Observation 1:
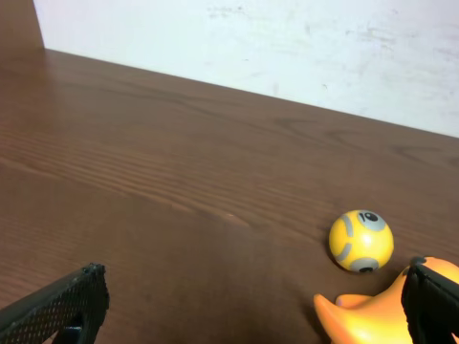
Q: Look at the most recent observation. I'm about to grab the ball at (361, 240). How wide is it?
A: 5.6 cm
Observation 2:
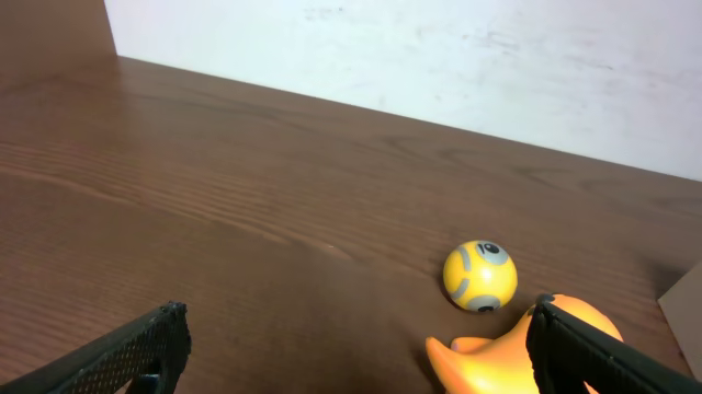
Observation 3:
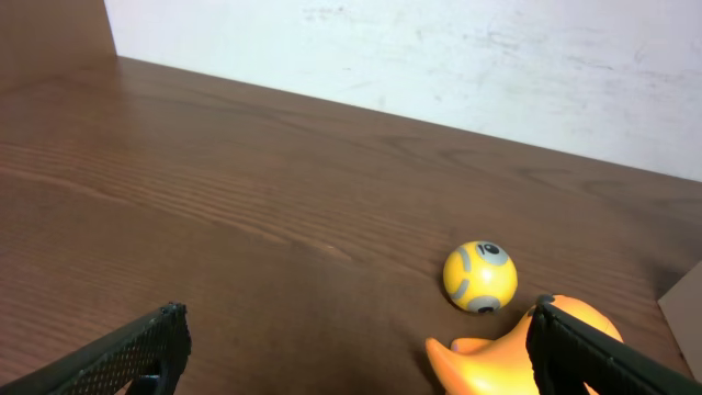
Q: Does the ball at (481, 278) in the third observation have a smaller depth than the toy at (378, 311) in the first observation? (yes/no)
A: no
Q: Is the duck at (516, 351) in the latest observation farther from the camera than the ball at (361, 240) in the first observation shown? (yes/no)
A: no
